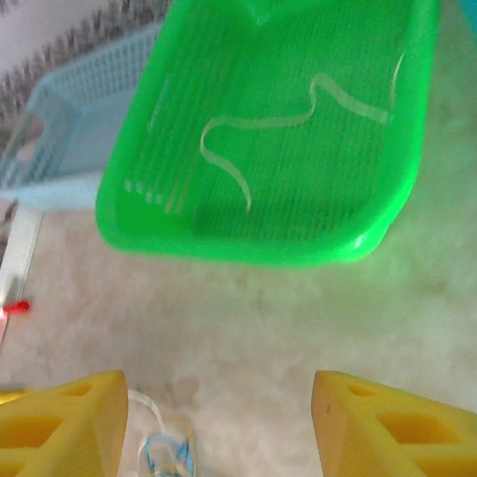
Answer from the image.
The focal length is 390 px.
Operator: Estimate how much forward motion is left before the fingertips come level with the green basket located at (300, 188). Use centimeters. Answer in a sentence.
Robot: Along the tool axis, the green basket located at (300, 188) sits beyond the tool tip by 26.5 centimeters.
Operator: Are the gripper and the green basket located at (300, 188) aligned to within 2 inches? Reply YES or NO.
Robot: NO
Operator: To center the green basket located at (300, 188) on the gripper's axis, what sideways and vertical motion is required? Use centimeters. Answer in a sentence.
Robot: The alignment correction needed for the green basket located at (300, 188) in the gripper frame is 7.4 centimeters right and 3.5 centimeters down.
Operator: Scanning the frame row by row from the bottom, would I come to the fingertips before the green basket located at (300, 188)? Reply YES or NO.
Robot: YES.
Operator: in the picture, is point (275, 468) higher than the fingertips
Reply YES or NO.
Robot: NO.
